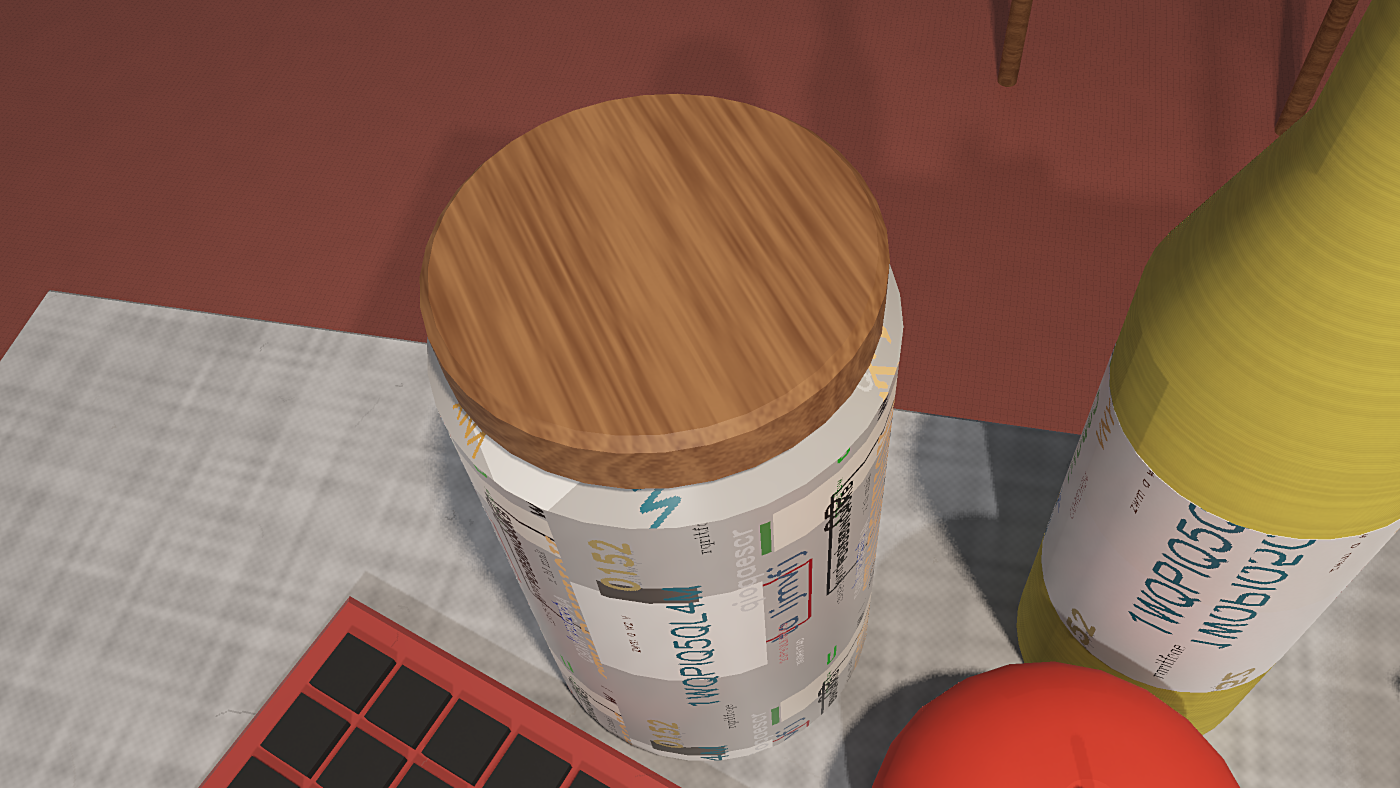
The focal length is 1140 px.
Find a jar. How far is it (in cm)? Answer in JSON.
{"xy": [675, 407], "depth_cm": 17.8}
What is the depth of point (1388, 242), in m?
0.158
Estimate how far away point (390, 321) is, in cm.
148.6
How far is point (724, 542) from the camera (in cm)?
19.6
